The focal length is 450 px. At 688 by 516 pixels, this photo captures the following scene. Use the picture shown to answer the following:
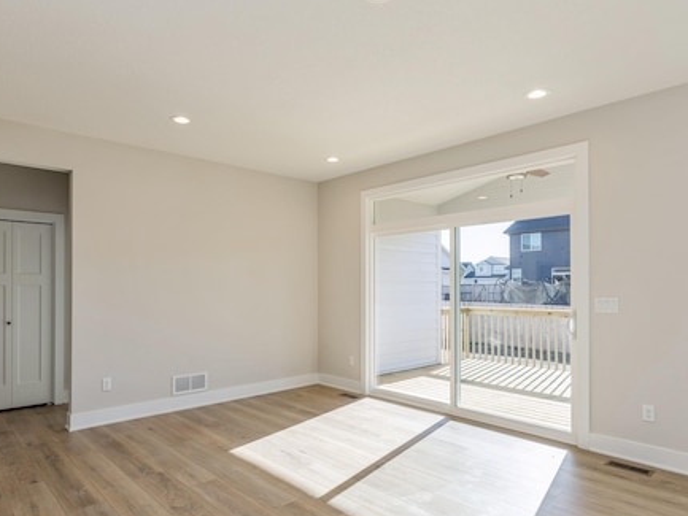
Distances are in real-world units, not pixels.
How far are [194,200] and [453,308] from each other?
3.08 metres

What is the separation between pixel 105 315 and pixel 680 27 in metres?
4.90

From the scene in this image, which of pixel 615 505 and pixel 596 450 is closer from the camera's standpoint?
pixel 615 505

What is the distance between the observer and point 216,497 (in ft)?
9.05

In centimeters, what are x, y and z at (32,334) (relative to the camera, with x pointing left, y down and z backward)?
(353, 87, -498)

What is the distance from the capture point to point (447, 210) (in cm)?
484

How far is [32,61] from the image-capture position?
2.91 metres

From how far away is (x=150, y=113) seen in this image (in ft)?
12.4

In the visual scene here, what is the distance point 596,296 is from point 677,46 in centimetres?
178

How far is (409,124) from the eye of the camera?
13.5ft

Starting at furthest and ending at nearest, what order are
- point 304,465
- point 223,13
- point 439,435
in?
point 439,435, point 304,465, point 223,13

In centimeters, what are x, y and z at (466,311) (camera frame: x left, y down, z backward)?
(-127, 57, -470)

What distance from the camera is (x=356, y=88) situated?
3350 mm

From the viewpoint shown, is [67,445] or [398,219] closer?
[67,445]

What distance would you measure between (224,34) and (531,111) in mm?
2518

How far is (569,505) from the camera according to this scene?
8.75 ft

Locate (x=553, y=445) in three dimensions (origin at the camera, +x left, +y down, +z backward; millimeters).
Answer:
(-1731, 1556, -3685)

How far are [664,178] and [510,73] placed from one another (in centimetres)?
140

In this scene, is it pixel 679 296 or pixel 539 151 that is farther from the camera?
pixel 539 151

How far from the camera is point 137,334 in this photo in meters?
4.55

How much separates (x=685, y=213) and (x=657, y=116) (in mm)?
749

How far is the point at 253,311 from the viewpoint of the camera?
5505 mm

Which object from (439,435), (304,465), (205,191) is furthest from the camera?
(205,191)
